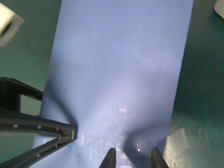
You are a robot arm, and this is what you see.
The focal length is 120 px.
### Pixel (95, 101) vs pixel (7, 61), which is nearer the lens?
Pixel (95, 101).

### Find the depth of the paper at (113, 59).
10.7 cm.

### Need depth of pixel (207, 167) from the camera.
13.1 cm.

